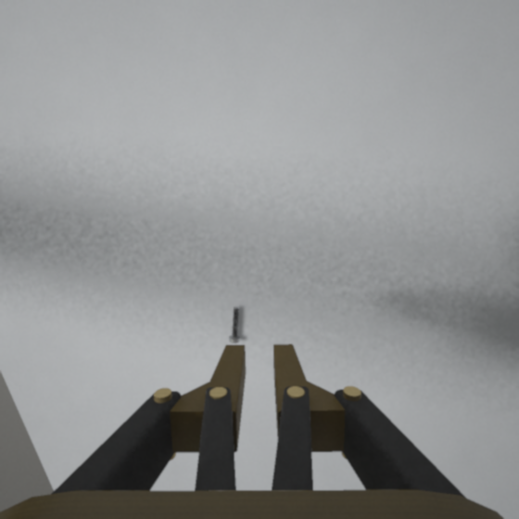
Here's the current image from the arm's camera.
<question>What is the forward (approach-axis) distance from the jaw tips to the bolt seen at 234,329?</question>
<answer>3.6 in</answer>
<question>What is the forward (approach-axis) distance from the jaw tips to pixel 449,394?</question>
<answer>3.9 in</answer>
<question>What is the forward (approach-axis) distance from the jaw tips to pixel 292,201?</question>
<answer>3.8 in</answer>
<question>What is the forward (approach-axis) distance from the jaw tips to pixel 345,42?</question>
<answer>3.8 in</answer>
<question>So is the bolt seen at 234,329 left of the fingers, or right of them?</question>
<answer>Left</answer>
